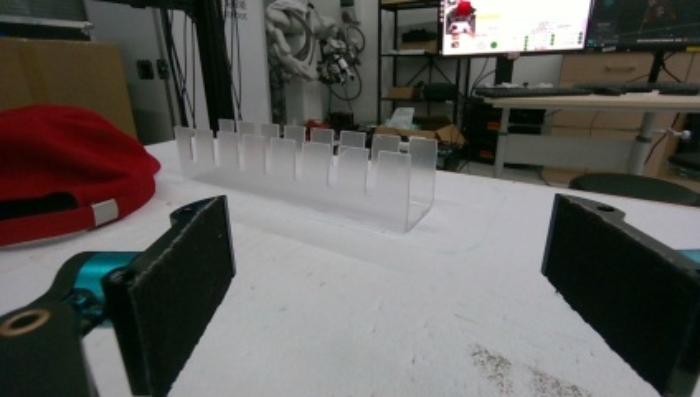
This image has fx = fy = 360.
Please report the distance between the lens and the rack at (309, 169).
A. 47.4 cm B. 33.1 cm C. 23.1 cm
B
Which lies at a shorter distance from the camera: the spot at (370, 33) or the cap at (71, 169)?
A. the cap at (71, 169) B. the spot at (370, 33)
A
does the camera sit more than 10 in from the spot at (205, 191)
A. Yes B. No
A
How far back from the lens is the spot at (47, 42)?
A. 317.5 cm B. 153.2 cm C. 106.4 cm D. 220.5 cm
B
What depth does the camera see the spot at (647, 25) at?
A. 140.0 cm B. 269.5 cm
A
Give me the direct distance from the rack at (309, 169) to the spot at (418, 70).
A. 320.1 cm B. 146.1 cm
A
